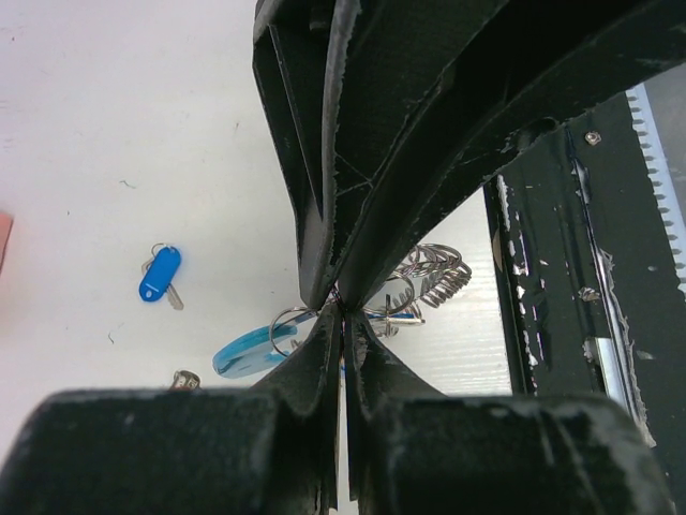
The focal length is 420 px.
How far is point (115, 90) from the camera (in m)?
0.398
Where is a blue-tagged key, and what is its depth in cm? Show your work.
Position in the image: (155, 283)
Opposite edges: (150, 301), (172, 247)
Size in the image = √((172 − 150)² + (301 − 247)²) = 58 px
Real size ≈ 4.6 cm
Distance = focal length × real size / size in the image = 420 × 4.6 / 58 = 33.3 cm
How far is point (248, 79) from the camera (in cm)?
38.5
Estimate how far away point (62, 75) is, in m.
0.411
